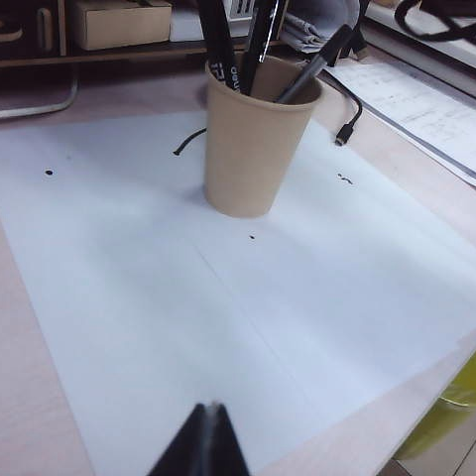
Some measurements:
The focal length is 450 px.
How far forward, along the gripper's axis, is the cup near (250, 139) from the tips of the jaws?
Approximately 7.9 inches.

